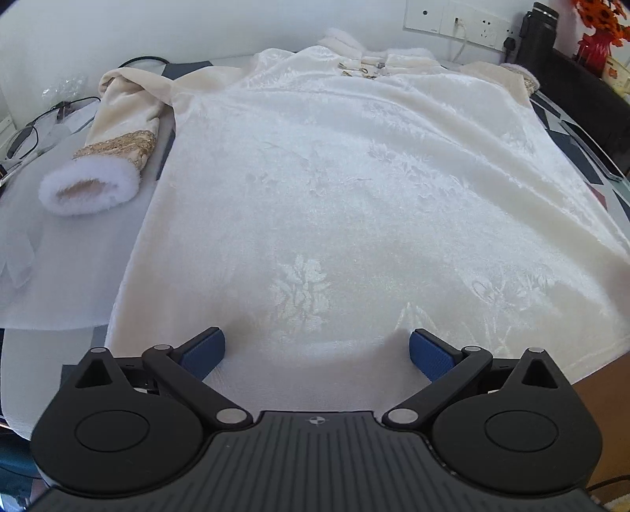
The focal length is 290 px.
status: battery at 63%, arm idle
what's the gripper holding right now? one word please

nothing

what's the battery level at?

the battery is at 63%.

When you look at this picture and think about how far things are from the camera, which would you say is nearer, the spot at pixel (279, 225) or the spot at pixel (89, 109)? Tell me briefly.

I'd say the spot at pixel (279, 225).

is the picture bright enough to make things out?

yes, it's well lit and the main things are easy to see.

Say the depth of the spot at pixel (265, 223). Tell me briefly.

Its depth is about 19.8 cm.

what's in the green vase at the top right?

the vase is red, with orange flowers

